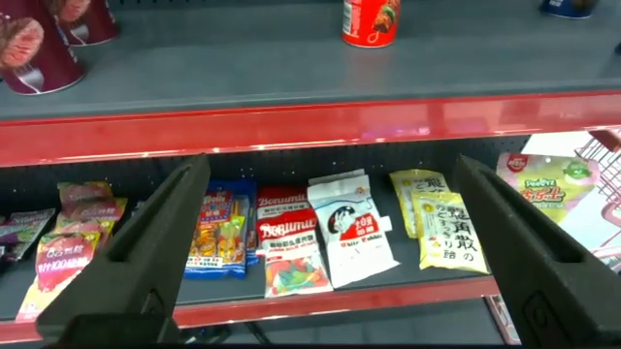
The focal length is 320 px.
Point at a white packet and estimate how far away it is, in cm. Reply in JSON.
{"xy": [361, 258], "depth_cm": 62.7}
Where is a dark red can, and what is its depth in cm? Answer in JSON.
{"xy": [84, 18], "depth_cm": 37.7}
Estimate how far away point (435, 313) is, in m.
0.97
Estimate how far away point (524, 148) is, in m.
0.79
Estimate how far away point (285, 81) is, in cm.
32.0
